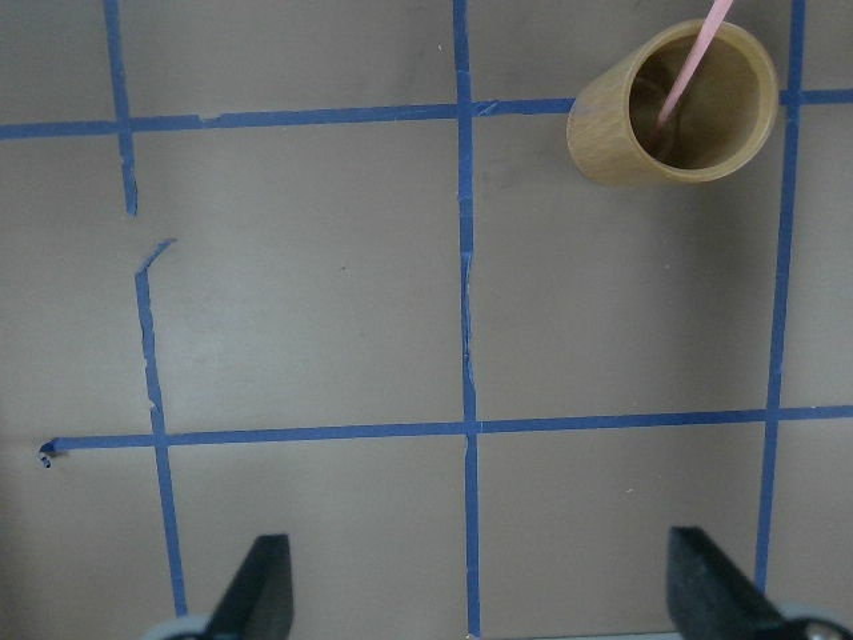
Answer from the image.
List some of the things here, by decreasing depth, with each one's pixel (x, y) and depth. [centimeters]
wooden cup: [727, 114]; 35.7 cm
pink straw: [713, 26]; 30.4 cm

